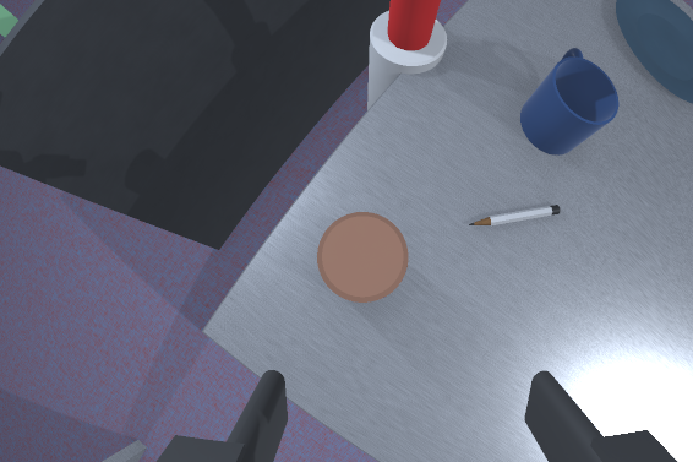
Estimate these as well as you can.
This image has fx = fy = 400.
> Which side would I find the can on relative to my fingers, left or right?
left
> What lateral and vertical jog brings the TCP onto the line toward the pencil, in centimetres?
right by 14.1 and up by 3.8
> Need to know: does aligning with the mug require a leftward move of the jaws?
nope
> left or right of the gripper, the surface at x=569, y=370?
right
